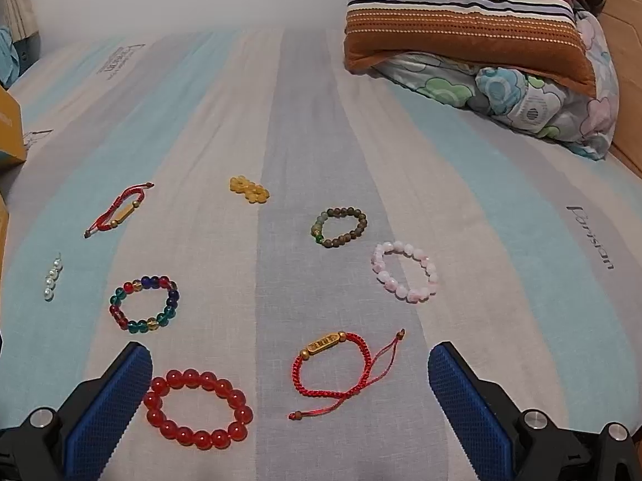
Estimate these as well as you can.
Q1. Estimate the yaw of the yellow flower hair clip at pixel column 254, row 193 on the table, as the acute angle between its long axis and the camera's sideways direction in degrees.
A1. about 38 deg

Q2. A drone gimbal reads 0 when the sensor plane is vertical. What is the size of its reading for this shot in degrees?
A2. about 45 deg

